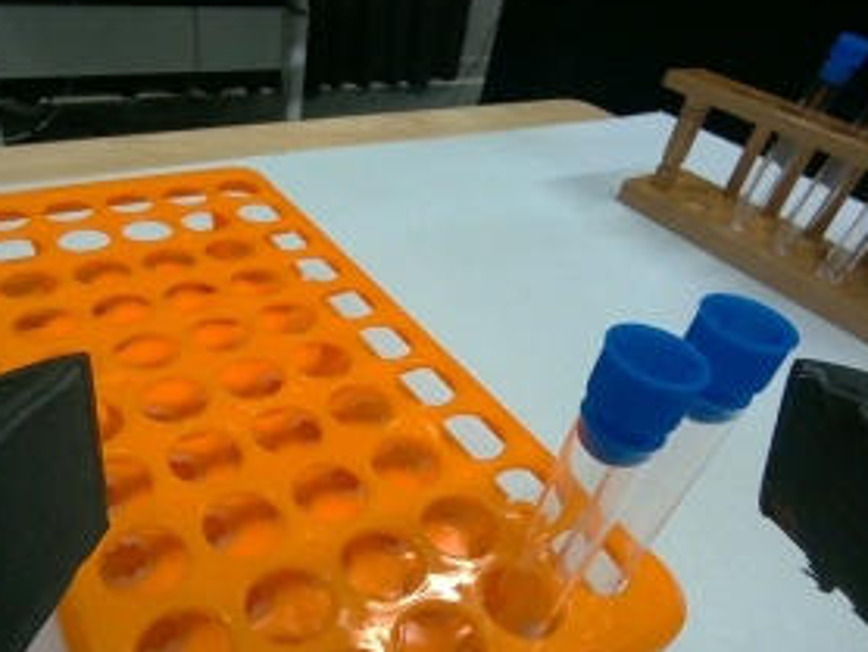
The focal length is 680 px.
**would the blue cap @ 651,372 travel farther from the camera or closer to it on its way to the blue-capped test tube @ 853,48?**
farther

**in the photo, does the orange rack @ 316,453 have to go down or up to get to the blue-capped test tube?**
up

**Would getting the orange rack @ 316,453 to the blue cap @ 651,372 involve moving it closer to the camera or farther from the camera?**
closer

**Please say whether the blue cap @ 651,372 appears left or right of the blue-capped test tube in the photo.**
left

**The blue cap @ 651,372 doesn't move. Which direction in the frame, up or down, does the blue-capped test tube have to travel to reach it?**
down

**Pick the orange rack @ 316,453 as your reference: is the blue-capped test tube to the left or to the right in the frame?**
right

